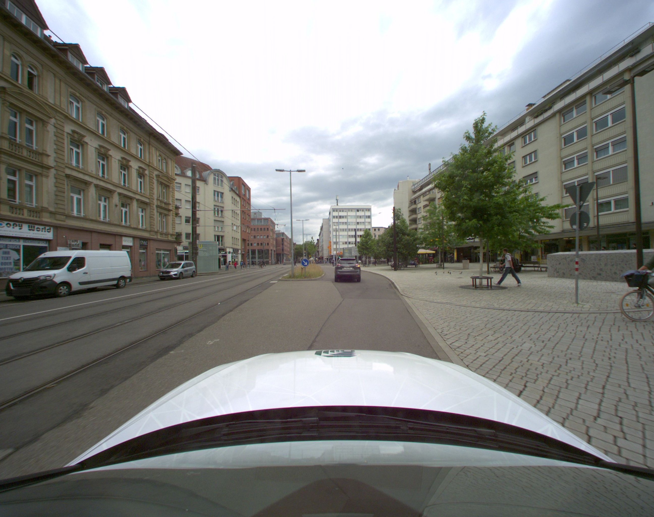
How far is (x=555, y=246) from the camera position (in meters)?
31.2

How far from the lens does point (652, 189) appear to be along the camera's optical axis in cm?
2109

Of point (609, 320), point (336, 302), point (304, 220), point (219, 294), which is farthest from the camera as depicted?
point (304, 220)

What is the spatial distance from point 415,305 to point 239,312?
18.0 feet

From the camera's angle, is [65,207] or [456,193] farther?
[65,207]

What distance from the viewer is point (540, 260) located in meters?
20.5

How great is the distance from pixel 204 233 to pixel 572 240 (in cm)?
5716

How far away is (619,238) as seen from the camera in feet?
86.5

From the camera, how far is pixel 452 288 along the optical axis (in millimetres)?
11546

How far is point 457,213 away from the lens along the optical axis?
491 inches

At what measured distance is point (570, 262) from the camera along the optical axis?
1429 cm

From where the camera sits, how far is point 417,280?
53.8ft

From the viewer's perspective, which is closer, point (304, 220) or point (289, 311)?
point (289, 311)

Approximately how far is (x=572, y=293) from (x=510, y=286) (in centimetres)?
264

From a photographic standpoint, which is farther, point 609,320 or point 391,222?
point 391,222

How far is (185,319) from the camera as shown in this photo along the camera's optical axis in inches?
248

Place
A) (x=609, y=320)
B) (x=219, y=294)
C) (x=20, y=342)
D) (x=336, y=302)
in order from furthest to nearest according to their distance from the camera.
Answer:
(x=219, y=294) > (x=336, y=302) > (x=609, y=320) > (x=20, y=342)

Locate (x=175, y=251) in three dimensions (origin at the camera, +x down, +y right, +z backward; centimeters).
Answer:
(-55, -1704, -2668)

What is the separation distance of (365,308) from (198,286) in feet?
40.8

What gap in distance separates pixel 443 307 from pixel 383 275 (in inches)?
591

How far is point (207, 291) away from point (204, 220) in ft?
131

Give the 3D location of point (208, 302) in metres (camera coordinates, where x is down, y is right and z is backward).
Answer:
(1.62, -4.50, -8.93)

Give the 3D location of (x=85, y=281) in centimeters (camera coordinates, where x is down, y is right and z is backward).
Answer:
(134, -1355, -1346)
